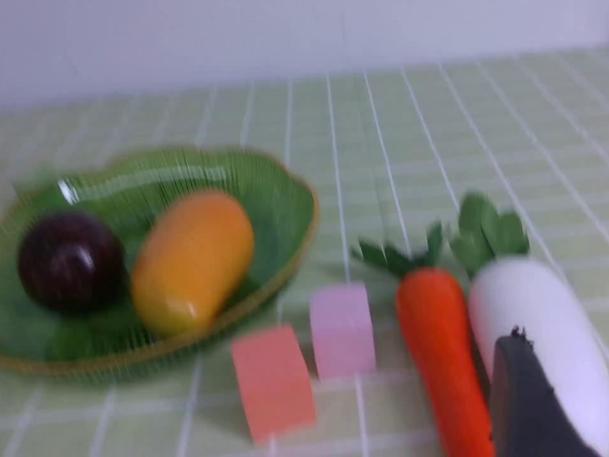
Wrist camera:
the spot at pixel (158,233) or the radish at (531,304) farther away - the spot at pixel (158,233)
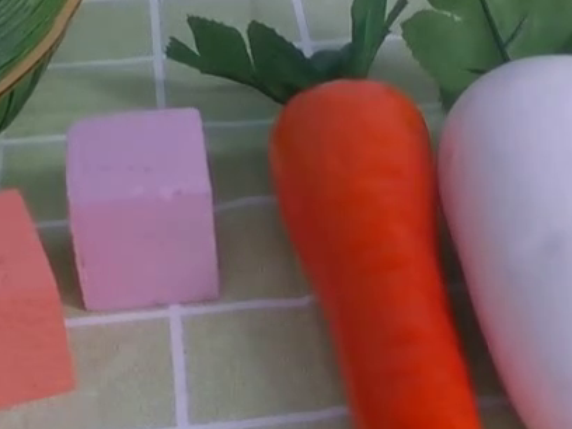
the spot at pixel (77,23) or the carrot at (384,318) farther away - the spot at pixel (77,23)
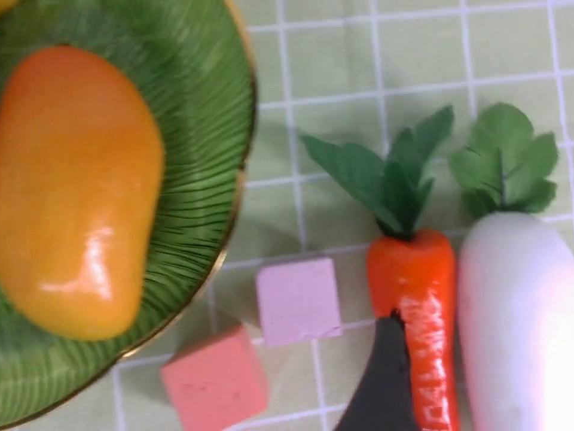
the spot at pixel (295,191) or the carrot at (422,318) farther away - the spot at pixel (295,191)
